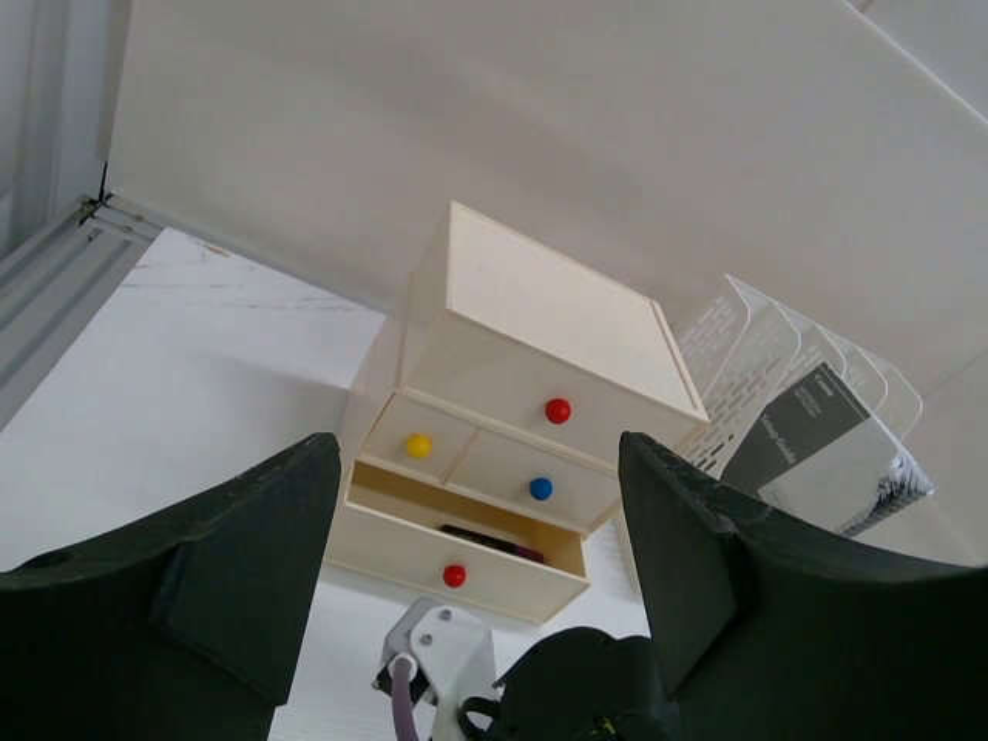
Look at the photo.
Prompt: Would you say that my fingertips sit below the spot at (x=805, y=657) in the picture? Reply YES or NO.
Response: NO.

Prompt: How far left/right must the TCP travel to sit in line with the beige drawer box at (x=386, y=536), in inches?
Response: Left: 3.1 in.

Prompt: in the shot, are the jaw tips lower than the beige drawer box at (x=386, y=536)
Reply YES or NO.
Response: NO.

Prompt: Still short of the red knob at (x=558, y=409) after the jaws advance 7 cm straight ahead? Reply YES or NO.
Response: YES.

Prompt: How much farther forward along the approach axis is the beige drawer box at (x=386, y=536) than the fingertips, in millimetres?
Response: Roughly 118 mm.

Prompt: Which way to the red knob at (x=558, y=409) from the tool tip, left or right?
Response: Right.

